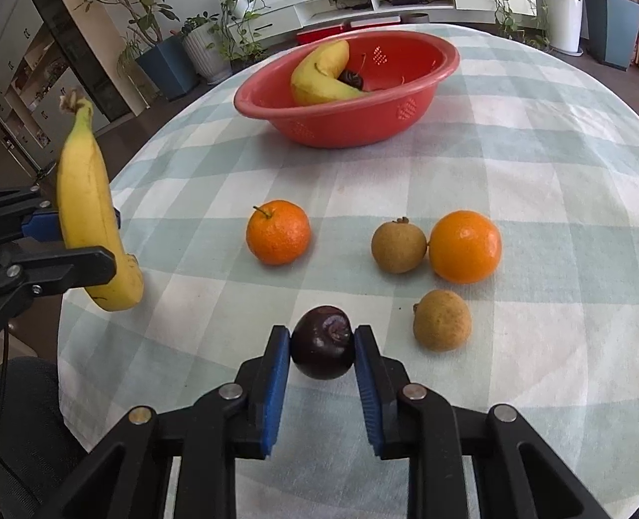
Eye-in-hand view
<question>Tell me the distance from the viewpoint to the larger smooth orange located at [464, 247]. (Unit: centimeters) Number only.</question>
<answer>12.8</answer>
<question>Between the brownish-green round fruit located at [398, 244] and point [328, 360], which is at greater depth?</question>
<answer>brownish-green round fruit located at [398, 244]</answer>
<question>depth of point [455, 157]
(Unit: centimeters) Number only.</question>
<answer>19.4</answer>
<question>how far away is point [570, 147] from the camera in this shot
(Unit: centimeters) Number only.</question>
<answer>16.8</answer>
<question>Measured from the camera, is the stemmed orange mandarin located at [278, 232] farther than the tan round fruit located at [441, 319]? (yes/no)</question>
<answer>Yes</answer>
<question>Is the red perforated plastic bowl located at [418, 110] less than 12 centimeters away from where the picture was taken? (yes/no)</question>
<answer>No</answer>
